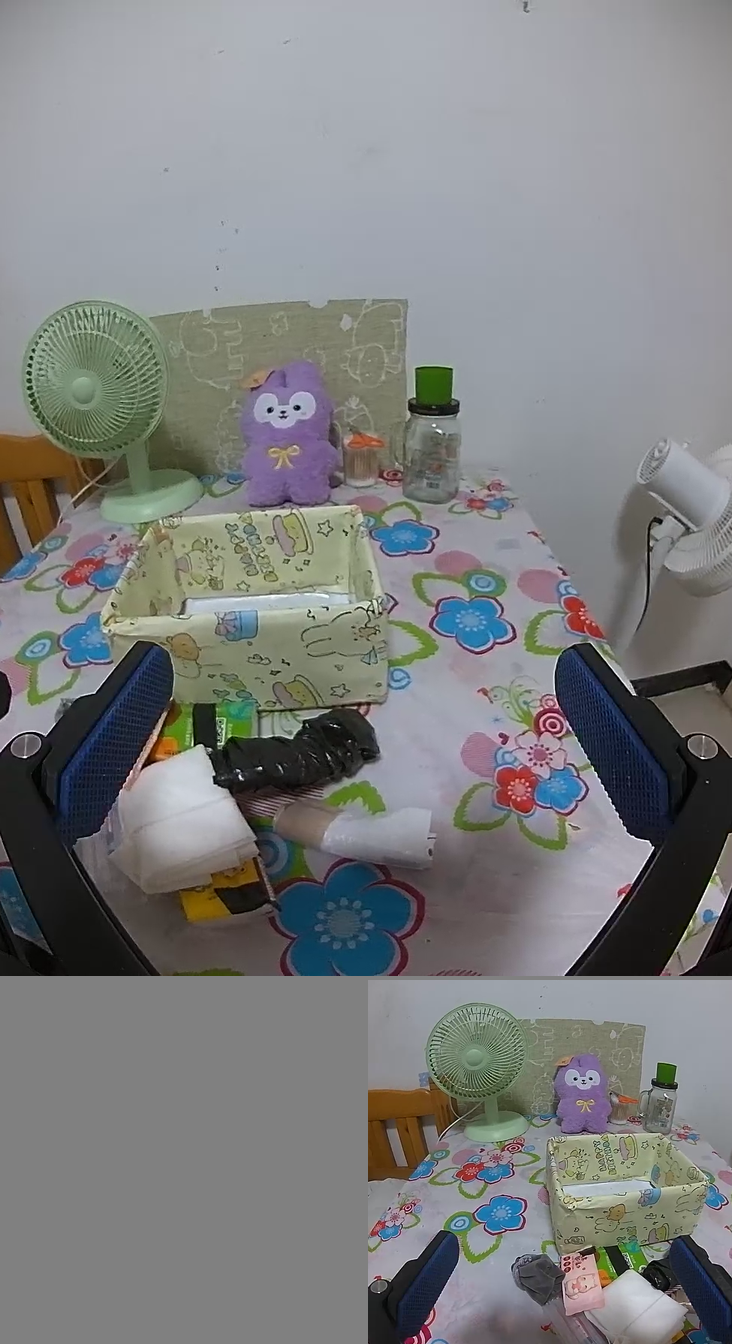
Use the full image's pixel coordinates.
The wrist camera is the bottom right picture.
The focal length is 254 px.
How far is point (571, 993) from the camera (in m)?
0.588
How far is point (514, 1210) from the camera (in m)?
0.390
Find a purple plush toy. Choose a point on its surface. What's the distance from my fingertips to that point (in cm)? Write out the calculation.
Where the fingertips would meet: pixel (562, 1226), depth ≈ 13.1 cm
Purple plush toy: pixel (583, 1097), depth ≈ 61.7 cm
Forward = object depth − fingertip depth = 61.7 − 13.1 = 48.6 cm
Right of the fingertips ≈ 5.2 cm
Down from the fingertips ≈ -19.2 cm
Total distance = √(forward² + right² + down²) = √(48.6² + 5.2² + (-19.2)²) = 52.5 cm
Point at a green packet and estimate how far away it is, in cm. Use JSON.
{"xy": [622, 1260], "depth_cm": 28.0}
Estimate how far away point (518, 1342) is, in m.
0.208
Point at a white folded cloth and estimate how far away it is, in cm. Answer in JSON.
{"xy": [637, 1307], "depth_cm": 20.3}
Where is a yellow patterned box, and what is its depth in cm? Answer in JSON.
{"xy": [626, 1198], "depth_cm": 26.5}
